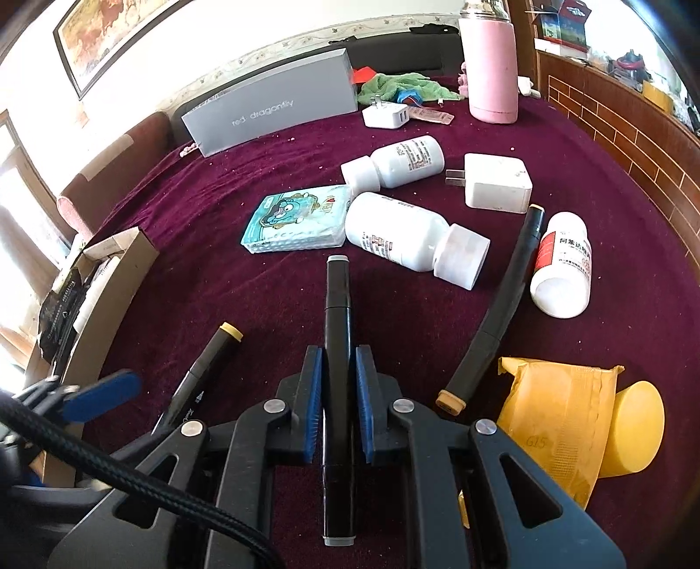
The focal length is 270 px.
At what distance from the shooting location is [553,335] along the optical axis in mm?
101

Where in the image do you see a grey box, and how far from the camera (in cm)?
[275, 105], 32.6 cm

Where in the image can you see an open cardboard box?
(114,289)

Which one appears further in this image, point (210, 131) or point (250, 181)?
point (210, 131)

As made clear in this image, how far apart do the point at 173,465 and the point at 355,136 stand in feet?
1.083

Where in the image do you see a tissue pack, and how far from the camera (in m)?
(297, 219), 0.172 m

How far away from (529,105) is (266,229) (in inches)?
15.91

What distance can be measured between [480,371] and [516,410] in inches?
0.97

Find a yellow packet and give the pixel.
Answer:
(555, 420)

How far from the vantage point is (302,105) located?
0.327 meters

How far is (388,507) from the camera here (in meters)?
0.081

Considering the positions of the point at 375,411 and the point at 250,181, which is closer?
the point at 375,411

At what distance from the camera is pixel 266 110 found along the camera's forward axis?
0.333 metres

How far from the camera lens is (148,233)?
28.8cm

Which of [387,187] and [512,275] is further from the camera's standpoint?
[387,187]

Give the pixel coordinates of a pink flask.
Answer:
(492, 65)

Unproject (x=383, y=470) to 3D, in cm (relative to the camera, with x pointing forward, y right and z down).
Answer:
(9.2, 2.0, 7.6)

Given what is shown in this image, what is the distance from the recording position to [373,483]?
0.089 m

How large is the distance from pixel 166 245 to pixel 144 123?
1682 millimetres

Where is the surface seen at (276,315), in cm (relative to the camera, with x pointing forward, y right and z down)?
(15.4, -3.5, 1.6)

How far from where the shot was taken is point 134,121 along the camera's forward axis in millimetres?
1283

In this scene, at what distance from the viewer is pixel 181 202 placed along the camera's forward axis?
309 mm
